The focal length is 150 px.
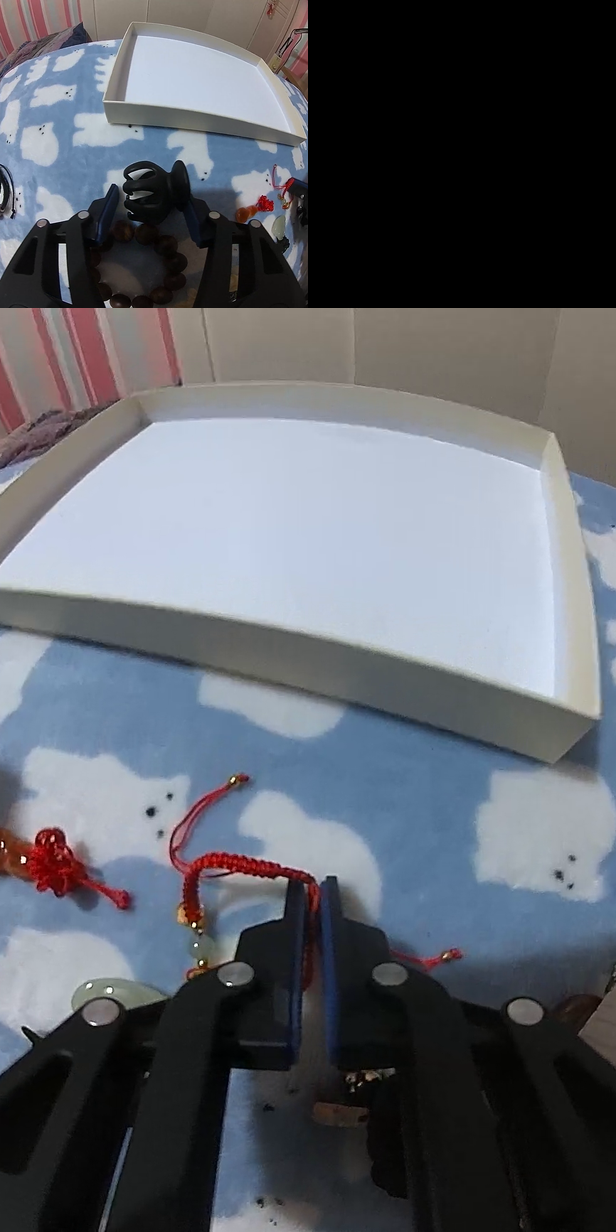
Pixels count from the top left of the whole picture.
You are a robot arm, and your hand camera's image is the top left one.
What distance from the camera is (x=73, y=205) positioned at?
11.3 cm

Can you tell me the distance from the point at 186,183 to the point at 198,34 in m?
0.316

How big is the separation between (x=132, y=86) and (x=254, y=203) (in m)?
0.208

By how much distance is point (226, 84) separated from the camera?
8.14 inches

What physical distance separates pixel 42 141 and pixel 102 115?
0.250 feet

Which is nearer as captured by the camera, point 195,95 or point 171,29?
point 195,95

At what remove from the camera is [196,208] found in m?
0.087

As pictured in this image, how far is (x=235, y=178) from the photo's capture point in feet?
0.478

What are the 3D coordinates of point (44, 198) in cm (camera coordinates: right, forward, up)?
(-10.6, 10.8, -4.5)

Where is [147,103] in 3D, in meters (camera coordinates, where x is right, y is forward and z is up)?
(-0.006, 0.120, 0.043)

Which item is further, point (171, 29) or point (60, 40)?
point (60, 40)

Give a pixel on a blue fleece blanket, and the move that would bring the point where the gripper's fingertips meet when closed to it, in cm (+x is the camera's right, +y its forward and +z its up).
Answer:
(49, 133), offset (-11.2, 0.2, 5.6)

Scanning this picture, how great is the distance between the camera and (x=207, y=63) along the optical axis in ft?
0.734

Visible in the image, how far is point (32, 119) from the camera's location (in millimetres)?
136

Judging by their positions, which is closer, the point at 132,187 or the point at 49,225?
the point at 49,225

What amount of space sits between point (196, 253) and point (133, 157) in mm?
114

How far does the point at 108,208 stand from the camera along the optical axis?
90 millimetres

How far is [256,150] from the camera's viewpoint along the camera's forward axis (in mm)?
165
